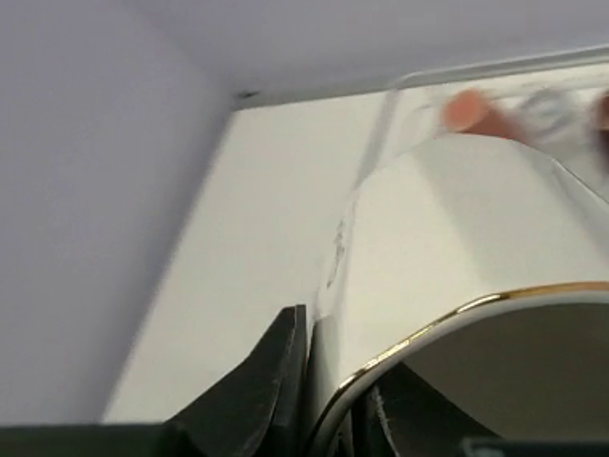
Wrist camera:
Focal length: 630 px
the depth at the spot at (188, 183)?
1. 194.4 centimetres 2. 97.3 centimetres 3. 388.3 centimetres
2.
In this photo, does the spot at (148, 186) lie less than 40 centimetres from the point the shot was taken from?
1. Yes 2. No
2.
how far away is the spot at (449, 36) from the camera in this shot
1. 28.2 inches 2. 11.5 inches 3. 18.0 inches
1.
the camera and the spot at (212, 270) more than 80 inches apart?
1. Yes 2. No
2.
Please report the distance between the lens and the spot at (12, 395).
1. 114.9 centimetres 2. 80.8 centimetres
2.
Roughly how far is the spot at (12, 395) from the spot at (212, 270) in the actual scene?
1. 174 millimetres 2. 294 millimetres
2.
